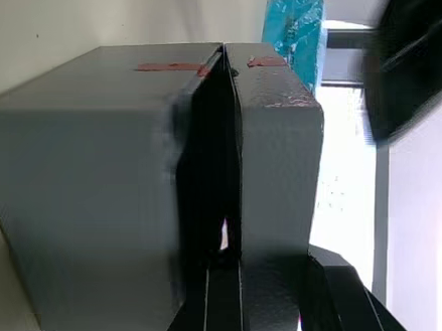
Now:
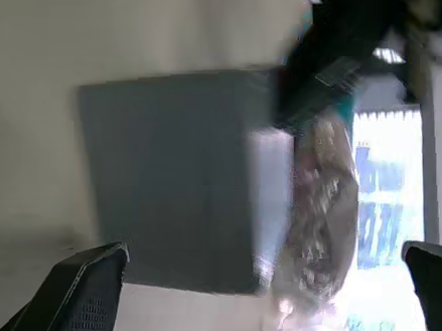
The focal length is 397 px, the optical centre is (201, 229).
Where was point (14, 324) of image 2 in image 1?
on the gripper
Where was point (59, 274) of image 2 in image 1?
on the gripper
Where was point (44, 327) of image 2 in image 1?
on the gripper
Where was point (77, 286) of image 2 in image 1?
on the gripper
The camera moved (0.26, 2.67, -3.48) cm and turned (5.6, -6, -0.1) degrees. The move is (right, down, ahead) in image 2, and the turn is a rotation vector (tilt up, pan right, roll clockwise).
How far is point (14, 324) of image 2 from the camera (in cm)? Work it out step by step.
In image 1: it moves with the camera, so can't triangulate
Depth by eye ≈ 6.7 cm
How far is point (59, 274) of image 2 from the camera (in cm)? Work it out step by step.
In image 1: it moves with the camera, so can't triangulate
Depth by eye ≈ 7.7 cm
